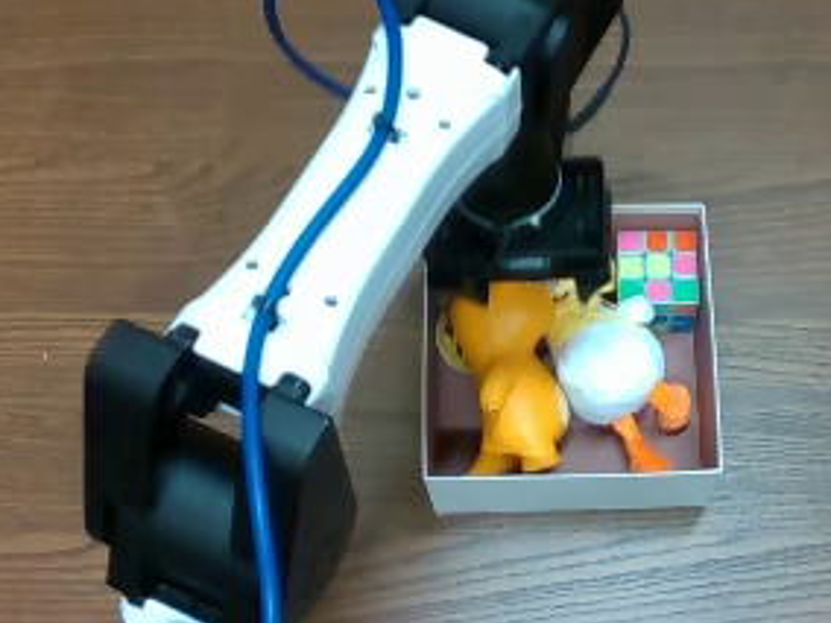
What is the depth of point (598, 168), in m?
0.749
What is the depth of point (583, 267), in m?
0.743
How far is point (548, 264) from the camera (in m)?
0.731
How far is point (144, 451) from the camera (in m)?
0.499
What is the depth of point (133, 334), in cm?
49.1
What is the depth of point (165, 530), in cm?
52.8
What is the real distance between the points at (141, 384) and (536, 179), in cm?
26.4
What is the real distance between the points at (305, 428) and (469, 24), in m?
0.194
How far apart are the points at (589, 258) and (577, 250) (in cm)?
2.2
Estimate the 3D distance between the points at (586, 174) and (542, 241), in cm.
5.0
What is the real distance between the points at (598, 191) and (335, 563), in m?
0.272
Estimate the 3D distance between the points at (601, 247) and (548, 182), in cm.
4.9
